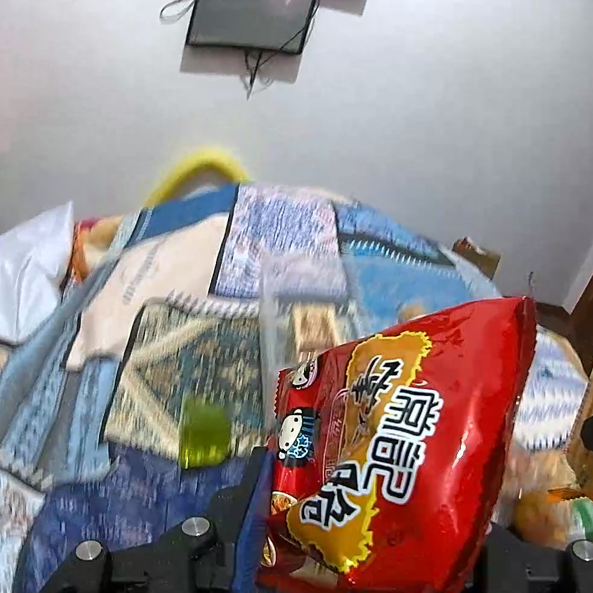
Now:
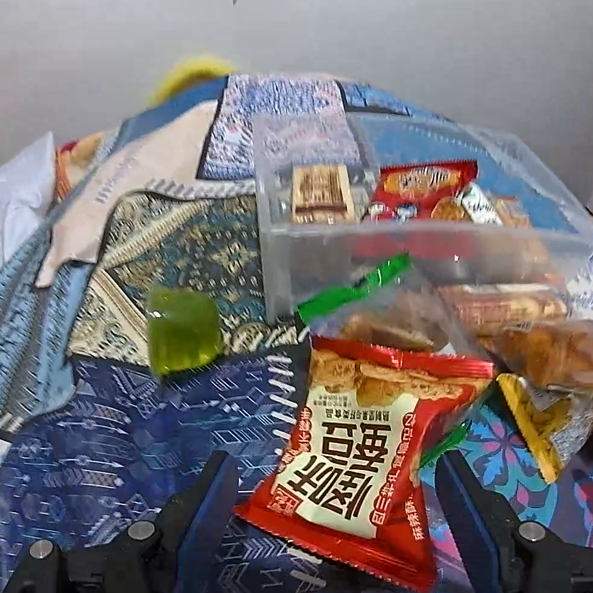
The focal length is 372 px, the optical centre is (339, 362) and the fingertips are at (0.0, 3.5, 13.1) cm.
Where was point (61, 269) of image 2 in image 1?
[93, 359]
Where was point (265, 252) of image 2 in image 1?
[265, 372]
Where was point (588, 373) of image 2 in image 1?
[510, 481]
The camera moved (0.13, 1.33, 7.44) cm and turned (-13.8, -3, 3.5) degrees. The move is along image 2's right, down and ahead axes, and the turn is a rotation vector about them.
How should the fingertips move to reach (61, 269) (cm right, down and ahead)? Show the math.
Match in image 1: (93, 359)
Lens distortion: too large to triangulate
Depth by eye ≈ 23.2 cm
Right of the camera ≈ -22.5 cm
Down from the camera ≈ -7.5 cm
From the fingertips = (right, down, depth) - fingertips = (-22.5, -7.5, 23.2) - (0.0, 3.5, 13.1) = (-22.5, -11.0, 10.1) cm
If I closed now, would that point be between the fingertips? no
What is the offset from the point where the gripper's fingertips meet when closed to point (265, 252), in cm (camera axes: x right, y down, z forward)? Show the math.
Match in image 1: (265, 372)
Lens distortion: too large to triangulate
Depth by eye ≈ 18.0 cm
Right of the camera ≈ -3.7 cm
Down from the camera ≈ -5.5 cm
From the fingertips = (right, down, depth) - fingertips = (-3.7, -5.5, 18.0) - (0.0, 3.5, 13.1) = (-3.7, -9.0, 4.9) cm
If I closed now, would that point be between the fingertips? no
